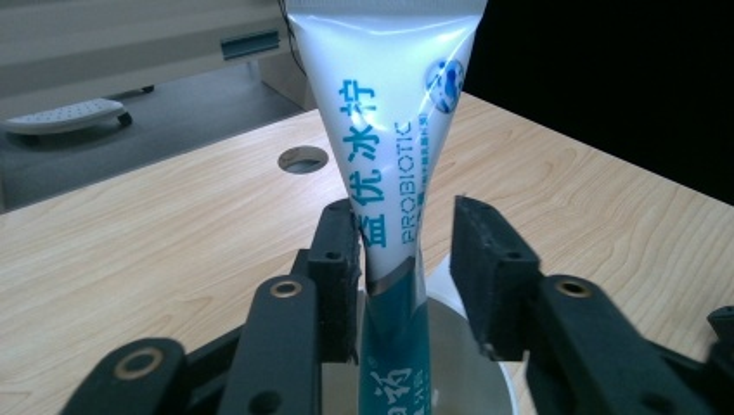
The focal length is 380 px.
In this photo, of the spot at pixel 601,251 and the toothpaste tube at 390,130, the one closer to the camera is the toothpaste tube at 390,130.
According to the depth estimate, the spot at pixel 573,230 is 294 mm from the camera.
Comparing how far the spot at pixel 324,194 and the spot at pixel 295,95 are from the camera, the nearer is the spot at pixel 324,194.
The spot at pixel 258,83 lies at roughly 1928 mm from the camera.
